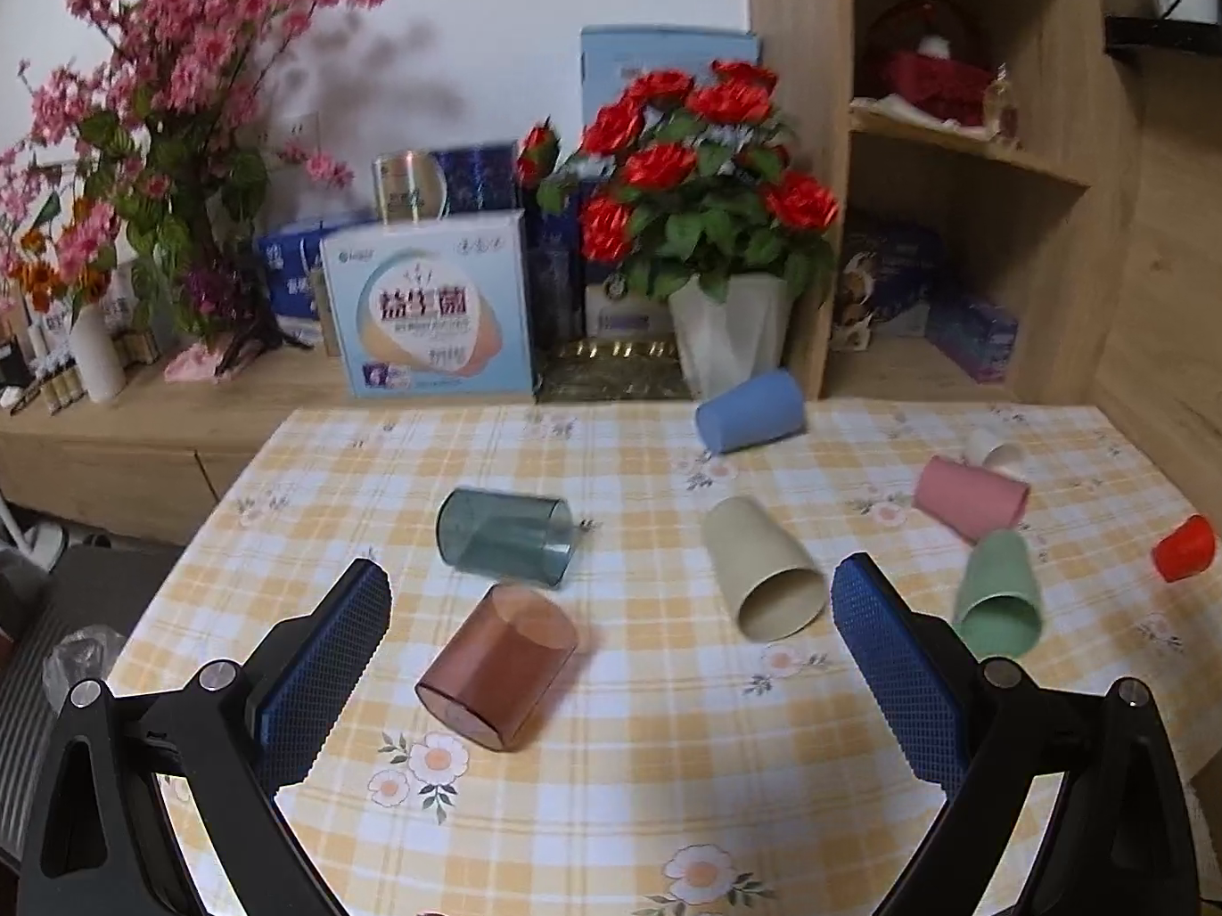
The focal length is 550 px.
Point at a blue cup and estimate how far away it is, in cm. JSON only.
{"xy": [750, 413], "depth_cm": 55.4}
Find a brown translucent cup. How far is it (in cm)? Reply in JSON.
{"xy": [498, 666], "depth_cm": 28.9}
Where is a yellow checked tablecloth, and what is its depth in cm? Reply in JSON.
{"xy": [612, 791], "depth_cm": 26.6}
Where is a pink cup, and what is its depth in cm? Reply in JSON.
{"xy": [969, 497], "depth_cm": 41.5}
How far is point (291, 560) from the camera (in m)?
0.428
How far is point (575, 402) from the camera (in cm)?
72.2
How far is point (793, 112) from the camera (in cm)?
60.7
